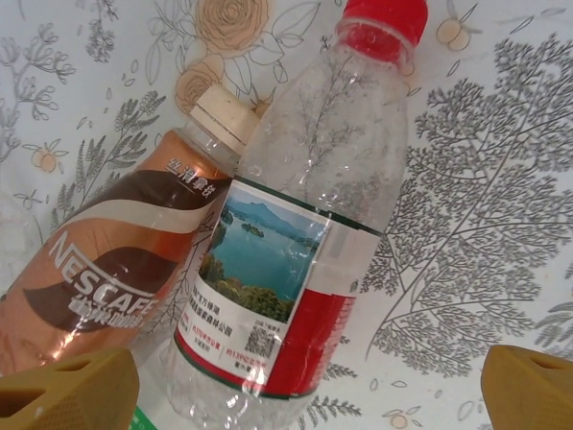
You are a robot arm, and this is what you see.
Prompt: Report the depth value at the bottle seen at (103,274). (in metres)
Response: 0.153

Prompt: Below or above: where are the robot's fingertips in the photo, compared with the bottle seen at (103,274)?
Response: below

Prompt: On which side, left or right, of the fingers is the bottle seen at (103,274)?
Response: left

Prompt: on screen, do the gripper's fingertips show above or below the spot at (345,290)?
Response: below

